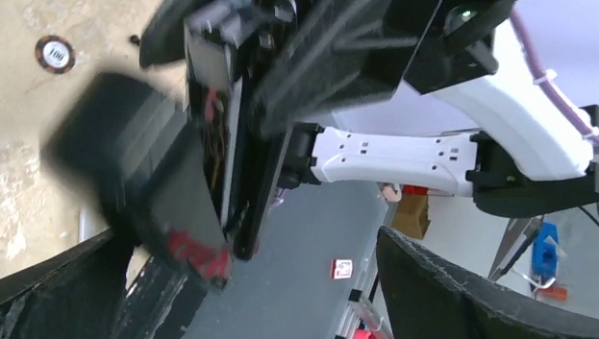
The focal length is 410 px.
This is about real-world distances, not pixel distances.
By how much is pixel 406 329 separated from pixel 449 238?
9.817ft

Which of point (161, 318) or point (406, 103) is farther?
point (406, 103)

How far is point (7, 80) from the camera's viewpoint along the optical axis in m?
0.379

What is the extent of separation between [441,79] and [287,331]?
600 millimetres

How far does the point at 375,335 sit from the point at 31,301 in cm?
99.7

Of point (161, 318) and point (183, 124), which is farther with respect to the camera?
point (161, 318)

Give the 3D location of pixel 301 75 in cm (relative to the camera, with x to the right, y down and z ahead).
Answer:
(0.0, -2.6, 11.5)

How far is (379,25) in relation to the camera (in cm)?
14.2

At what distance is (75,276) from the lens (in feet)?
0.327

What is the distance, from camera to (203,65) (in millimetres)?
110

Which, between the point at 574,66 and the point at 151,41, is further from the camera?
the point at 574,66

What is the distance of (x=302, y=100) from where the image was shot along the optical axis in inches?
4.99

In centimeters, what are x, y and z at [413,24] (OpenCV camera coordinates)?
(4.2, -5.4, 15.4)

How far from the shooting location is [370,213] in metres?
1.040

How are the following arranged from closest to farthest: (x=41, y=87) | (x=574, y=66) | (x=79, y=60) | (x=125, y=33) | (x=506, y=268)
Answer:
(x=41, y=87) → (x=79, y=60) → (x=125, y=33) → (x=574, y=66) → (x=506, y=268)

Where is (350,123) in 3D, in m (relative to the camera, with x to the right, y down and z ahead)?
(0.112, -0.103, 0.933)

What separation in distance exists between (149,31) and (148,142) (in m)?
0.059

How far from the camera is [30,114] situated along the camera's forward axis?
39.7cm

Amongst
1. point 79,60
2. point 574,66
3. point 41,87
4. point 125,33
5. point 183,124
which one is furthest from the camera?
point 574,66

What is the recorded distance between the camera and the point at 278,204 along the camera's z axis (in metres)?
0.723

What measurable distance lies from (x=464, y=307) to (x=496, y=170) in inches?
15.91

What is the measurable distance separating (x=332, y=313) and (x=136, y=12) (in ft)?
2.278

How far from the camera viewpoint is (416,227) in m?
2.818
